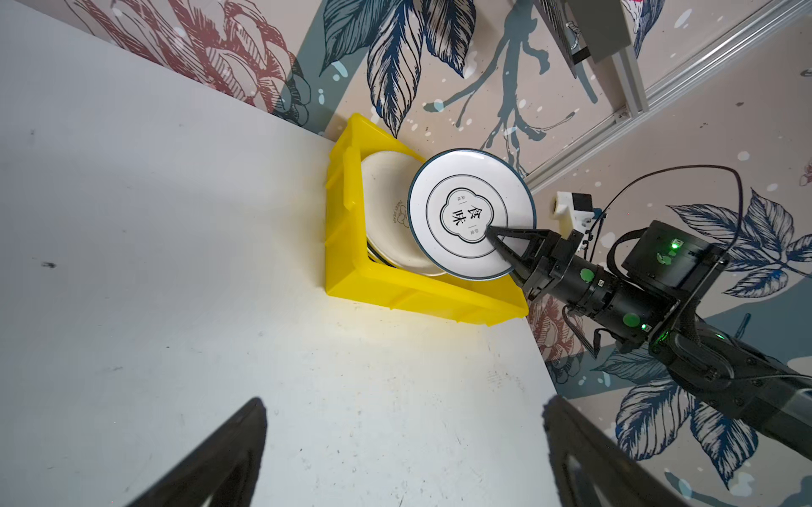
Question: Please find the distance between the yellow plastic bin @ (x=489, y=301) and the gripper's fingertips. Report lengths in centimetres.
Answer: 36.4

